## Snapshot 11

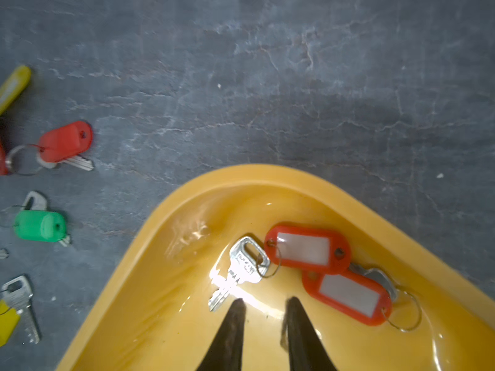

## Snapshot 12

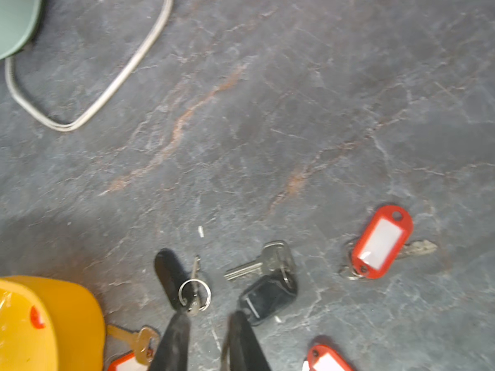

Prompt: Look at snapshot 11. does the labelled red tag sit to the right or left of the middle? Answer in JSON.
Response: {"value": "right"}

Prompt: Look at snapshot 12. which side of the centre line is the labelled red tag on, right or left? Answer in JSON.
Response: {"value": "left"}

